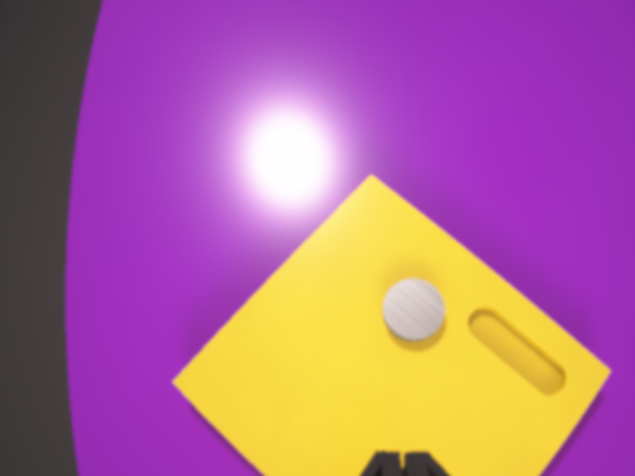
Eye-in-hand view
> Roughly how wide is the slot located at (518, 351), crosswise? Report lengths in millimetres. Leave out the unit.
17
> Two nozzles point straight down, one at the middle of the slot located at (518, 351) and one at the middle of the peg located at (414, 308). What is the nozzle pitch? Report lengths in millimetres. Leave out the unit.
53
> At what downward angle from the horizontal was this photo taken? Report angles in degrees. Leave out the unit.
68
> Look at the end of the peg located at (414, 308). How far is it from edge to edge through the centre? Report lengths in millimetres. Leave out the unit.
28
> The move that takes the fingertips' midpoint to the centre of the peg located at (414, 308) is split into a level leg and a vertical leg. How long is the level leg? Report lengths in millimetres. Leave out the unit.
62
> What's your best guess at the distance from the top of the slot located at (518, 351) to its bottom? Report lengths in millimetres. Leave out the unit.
5
